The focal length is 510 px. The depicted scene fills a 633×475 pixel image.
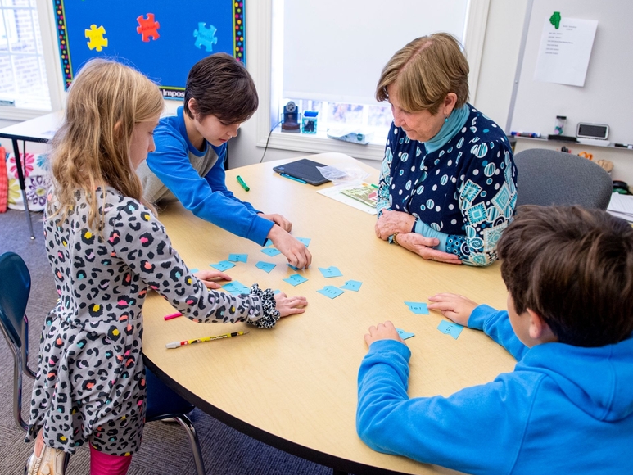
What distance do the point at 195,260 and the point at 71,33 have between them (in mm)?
2929

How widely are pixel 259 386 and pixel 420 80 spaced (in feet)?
3.05

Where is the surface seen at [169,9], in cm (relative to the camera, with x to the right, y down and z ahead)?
(-97, -150, 332)

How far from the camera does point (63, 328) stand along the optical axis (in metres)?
1.07

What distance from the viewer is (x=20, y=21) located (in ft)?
12.7

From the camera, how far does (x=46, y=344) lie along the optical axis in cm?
110

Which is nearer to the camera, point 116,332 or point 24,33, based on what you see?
point 116,332

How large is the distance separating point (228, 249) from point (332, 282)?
0.37 meters

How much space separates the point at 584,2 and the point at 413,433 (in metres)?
2.65

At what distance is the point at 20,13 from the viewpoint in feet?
12.6

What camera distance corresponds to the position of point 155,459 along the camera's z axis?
180 centimetres

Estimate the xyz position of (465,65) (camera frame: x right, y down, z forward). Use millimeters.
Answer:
(418, -484, 1431)

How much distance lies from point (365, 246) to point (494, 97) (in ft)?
5.92

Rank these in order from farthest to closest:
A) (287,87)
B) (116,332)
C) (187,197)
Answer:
(287,87) → (187,197) → (116,332)

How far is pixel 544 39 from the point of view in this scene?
108 inches

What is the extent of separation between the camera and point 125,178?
1.04 meters

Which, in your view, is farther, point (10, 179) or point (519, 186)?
point (10, 179)

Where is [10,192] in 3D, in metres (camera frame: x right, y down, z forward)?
(-2.30, -0.34, 3.76)

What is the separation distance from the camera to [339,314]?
124 cm

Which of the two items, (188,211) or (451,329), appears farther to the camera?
(188,211)

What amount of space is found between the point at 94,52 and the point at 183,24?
0.76 metres

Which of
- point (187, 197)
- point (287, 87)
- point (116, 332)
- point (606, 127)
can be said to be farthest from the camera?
point (287, 87)

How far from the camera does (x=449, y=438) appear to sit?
2.59 ft
